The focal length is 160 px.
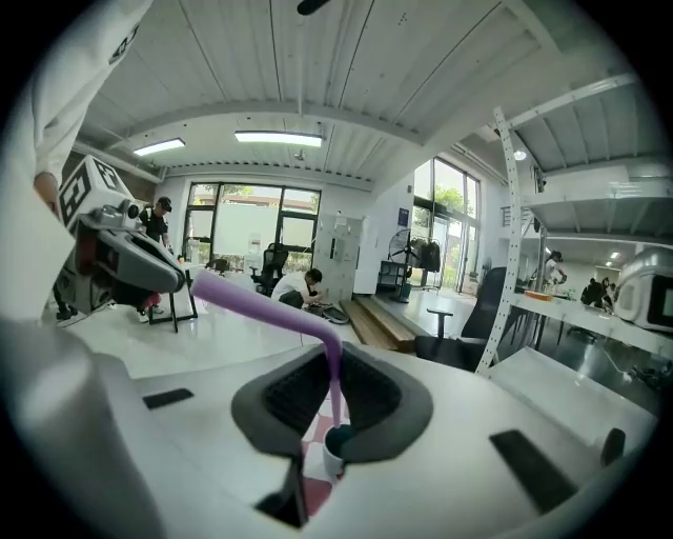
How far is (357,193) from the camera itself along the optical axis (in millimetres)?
3491

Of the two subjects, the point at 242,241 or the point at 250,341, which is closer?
the point at 250,341

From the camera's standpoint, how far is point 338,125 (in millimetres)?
1789

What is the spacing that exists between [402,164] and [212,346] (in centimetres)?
366.0

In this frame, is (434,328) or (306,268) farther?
(306,268)

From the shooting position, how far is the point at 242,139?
5.267 ft

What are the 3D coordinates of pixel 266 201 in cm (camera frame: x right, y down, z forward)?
(-165.1, -157.5, 346.8)

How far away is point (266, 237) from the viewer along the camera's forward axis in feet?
11.671

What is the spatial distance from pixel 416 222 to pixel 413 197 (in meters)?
0.718

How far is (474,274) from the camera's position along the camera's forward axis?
415.1cm

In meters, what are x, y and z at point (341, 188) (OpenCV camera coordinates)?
(0.134, -1.811, 3.442)

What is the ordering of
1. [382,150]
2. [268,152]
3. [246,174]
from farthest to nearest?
[246,174] > [268,152] > [382,150]

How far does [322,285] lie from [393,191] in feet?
9.461

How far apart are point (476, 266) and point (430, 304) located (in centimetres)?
348.1

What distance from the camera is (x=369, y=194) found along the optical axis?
352.7 cm

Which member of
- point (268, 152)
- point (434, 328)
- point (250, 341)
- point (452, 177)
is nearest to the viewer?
point (250, 341)

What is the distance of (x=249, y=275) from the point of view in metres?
3.075

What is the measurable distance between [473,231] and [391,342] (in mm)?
5350

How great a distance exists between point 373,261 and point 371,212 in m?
1.187

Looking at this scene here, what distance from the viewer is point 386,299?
3.063 m

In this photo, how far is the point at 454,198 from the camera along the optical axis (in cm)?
427.9

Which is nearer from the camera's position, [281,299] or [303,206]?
[281,299]

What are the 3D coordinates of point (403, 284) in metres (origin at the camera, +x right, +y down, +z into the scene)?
(1.458, 0.377, 3.238)
